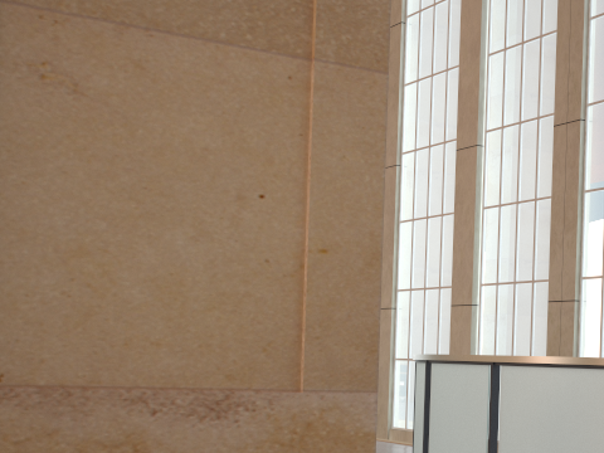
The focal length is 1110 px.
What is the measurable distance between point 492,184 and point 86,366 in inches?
735

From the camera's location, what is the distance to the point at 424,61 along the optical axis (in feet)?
88.6

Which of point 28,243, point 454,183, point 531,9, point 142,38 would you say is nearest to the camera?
point 28,243

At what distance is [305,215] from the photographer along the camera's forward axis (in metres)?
7.02

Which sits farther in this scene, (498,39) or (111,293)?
(498,39)

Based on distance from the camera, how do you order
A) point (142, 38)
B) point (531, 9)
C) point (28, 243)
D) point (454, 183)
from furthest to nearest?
point (454, 183), point (531, 9), point (142, 38), point (28, 243)

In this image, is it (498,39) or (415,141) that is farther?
(415,141)

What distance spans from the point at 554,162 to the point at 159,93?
1653cm

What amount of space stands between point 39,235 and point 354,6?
2.51 metres

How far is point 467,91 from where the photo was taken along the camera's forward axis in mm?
25037

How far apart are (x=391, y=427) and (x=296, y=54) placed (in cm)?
2063

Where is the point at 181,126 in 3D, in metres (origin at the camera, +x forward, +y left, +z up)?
(6.69, 0.70, 0.58)

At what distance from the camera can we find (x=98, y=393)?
6.28 m

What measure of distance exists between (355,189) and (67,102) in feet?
6.11

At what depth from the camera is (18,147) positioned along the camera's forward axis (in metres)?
6.25

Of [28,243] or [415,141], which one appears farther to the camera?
[415,141]

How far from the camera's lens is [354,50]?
7.25 m

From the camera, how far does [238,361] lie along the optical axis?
22.0 feet

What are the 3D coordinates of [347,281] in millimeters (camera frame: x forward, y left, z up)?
(7083, -292, -348)

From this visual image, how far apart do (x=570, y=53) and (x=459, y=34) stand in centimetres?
424

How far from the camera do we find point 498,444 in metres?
13.1

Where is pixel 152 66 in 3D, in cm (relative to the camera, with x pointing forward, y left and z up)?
(665, 85, 91)

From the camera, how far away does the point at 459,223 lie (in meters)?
24.8
